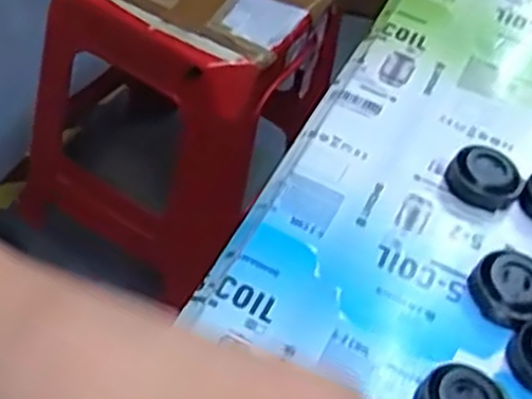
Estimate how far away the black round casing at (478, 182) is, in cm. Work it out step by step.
Endpoints: (447, 165), (517, 196)
Real span: about 3.4 cm
Span in the image = sqrt((517 - 447)^2 + (196 - 165)^2) = 77 px
Focal length: about 790 px
Distance from the camera = focal length * real span / span in the image = 790 * 3.4 / 77 = 34.9 cm
